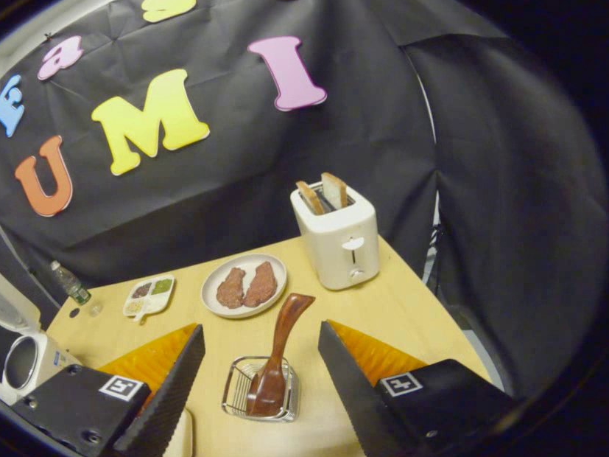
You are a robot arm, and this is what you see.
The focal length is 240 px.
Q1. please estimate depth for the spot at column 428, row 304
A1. Approx. 36.6 centimetres.

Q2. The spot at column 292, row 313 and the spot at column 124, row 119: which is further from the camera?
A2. The spot at column 124, row 119.

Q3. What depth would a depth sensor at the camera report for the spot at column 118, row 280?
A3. Approx. 69.2 centimetres.

